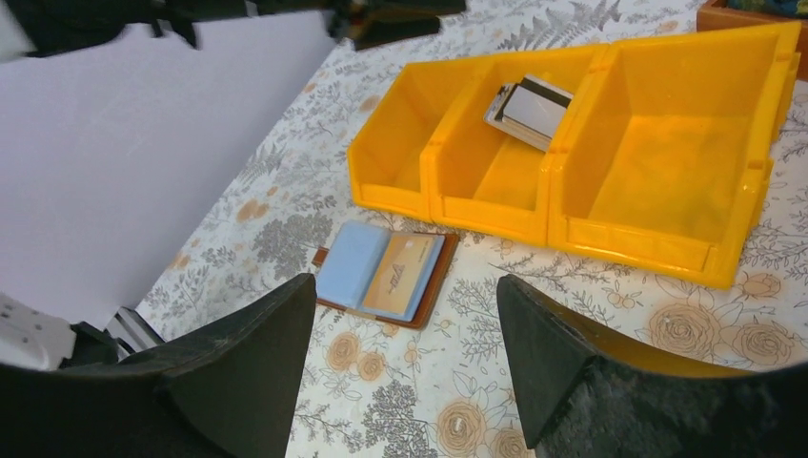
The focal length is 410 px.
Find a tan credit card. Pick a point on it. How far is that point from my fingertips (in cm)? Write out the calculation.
Where the fingertips would meet: pixel (405, 284), depth: about 14.9 cm
Tan credit card: pixel (391, 290), depth: about 41.0 cm
Forward = object depth - fingertip depth = 41.0 - 14.9 = 26.1 cm
Right of the fingertips: about -1.6 cm
Down from the fingertips: about 3.8 cm
Straight-line distance = sqrt(forward^2 + right^2 + down^2) = sqrt(26.1^2 + (-1.6)^2 + 3.8^2) = 26.4 cm
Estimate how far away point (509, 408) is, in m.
0.305
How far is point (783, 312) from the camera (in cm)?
25.5
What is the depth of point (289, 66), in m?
0.864
